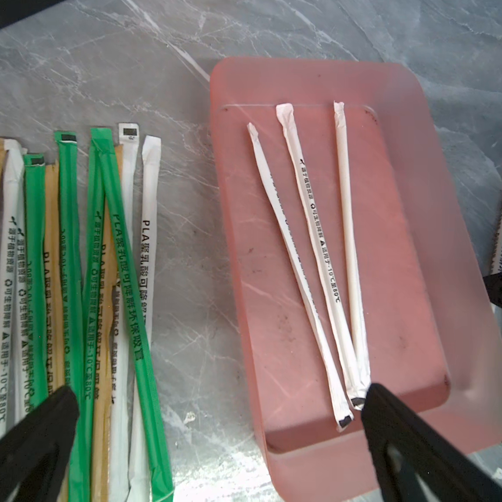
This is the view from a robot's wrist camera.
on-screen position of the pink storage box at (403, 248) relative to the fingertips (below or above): Above.
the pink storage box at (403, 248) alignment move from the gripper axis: 157 millimeters to the right; 38 millimeters down.
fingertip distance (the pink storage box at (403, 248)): 229 millimeters.
